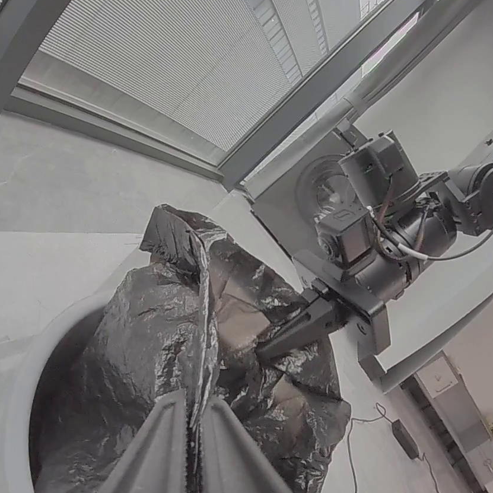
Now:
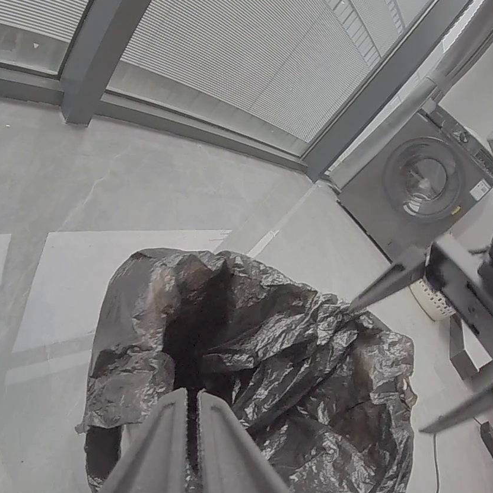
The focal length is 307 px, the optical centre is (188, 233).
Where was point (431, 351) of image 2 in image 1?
[341, 355]
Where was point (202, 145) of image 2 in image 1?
[117, 150]
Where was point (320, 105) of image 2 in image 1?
[239, 117]
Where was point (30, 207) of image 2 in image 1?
out of view
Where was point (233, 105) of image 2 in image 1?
[152, 111]
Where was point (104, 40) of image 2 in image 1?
[21, 31]
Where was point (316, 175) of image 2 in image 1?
[231, 185]
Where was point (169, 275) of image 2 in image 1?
moved
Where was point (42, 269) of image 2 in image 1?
out of view
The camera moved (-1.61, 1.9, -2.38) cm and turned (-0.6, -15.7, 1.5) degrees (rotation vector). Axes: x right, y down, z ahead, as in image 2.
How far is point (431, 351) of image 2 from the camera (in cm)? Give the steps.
Match in image 1: (341, 355)
Lens distortion: too large to triangulate
Depth by eye ≈ 108.8 cm
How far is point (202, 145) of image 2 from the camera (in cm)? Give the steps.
Match in image 1: (117, 150)
Lens distortion: small
Corrected for the turn = (117, 150) rotated by (0.6, 15.7, -1.5) degrees = (200, 149)
Parallax in y = 149 - 145 = 4 px, too small to triangulate
Depth by eye ≈ 112.6 cm
